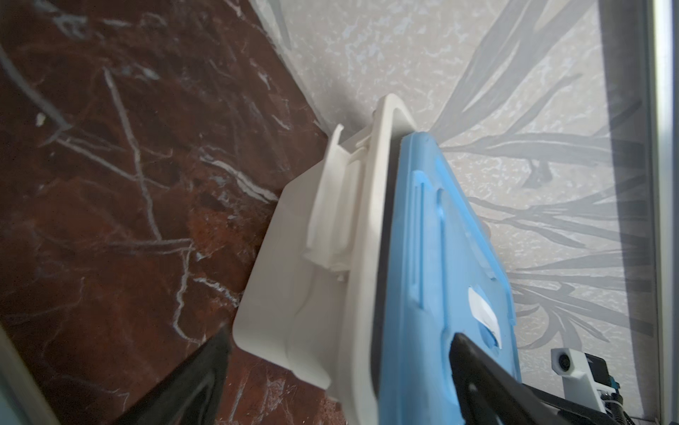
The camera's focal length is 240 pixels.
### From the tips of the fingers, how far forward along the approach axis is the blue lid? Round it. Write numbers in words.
nine centimetres

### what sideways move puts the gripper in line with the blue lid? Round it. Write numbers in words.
right by eight centimetres

